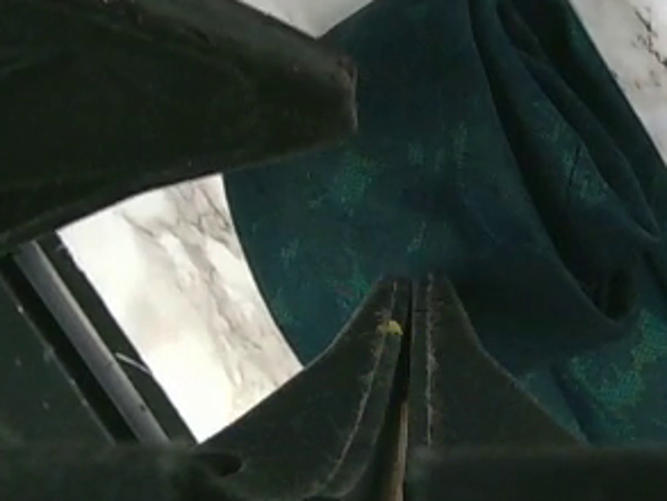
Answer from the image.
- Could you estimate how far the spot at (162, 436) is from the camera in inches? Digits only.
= 12.1
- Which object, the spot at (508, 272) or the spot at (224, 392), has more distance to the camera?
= spot at (224, 392)
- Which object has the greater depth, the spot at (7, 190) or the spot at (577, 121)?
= spot at (577, 121)
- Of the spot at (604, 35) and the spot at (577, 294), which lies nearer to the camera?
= spot at (577, 294)
